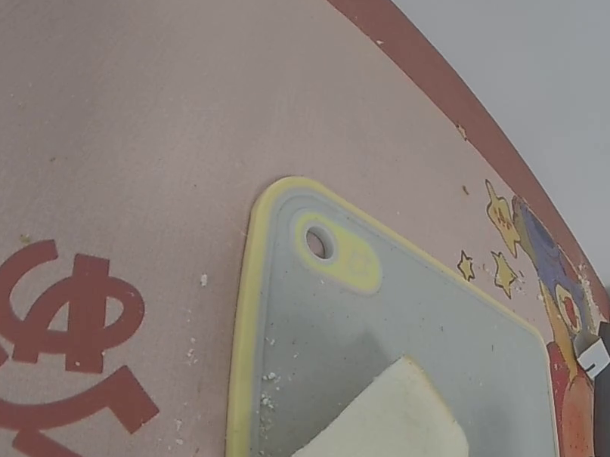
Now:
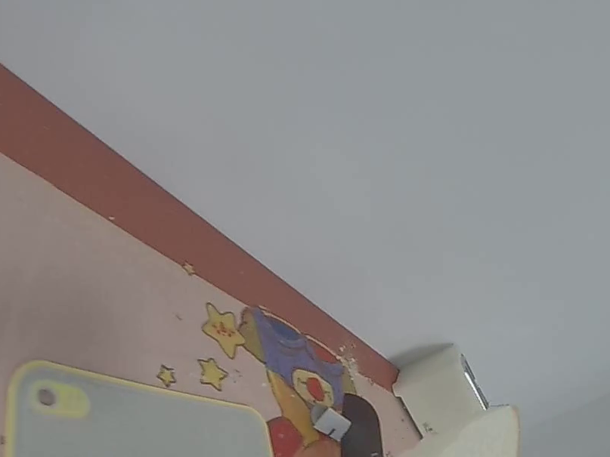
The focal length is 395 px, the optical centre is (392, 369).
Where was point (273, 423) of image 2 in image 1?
[550, 349]
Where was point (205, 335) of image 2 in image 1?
[489, 220]
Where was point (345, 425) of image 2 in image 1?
[605, 362]
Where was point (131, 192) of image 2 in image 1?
[391, 21]
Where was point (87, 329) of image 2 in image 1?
[375, 175]
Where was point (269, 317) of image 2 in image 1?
[530, 213]
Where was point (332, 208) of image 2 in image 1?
out of view
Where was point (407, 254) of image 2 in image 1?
out of view
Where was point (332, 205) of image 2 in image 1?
out of view
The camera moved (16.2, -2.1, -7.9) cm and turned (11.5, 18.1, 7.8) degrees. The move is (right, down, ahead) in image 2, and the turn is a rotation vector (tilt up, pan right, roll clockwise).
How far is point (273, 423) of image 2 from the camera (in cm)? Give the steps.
In image 1: (550, 349)
Lens distortion: too large to triangulate
Estimated depth ≈ 43.4 cm
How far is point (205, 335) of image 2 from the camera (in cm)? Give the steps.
In image 1: (489, 220)
Lens distortion: too large to triangulate
Estimated depth ≈ 38.9 cm
